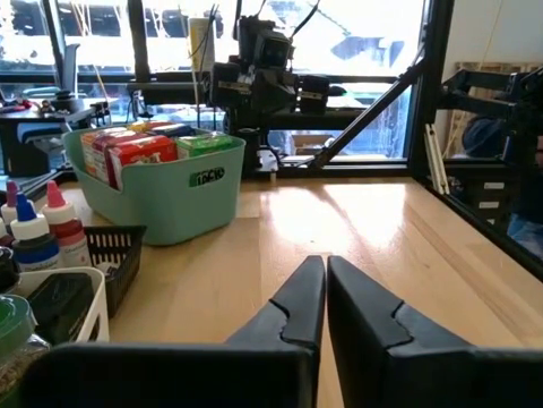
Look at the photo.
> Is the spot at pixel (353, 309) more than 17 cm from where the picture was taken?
no
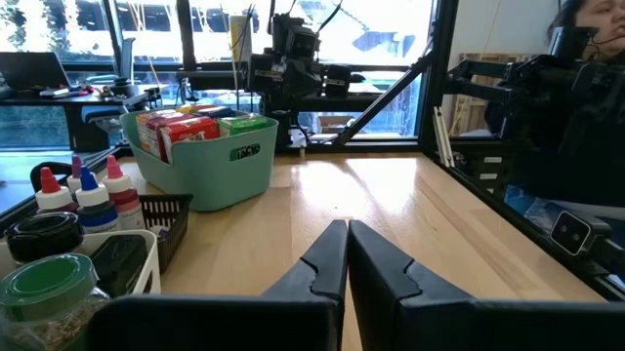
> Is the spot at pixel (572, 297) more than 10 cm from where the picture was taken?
yes
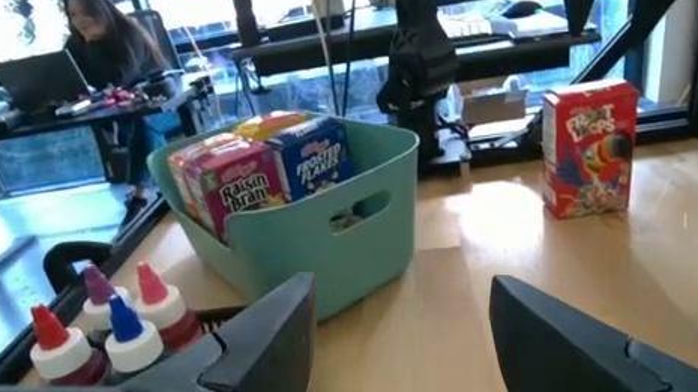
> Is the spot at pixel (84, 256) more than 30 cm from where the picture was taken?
yes
